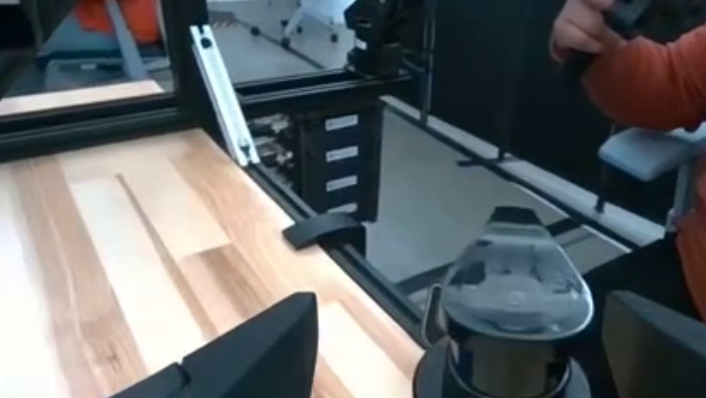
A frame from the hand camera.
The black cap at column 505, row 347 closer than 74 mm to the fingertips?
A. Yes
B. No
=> A.
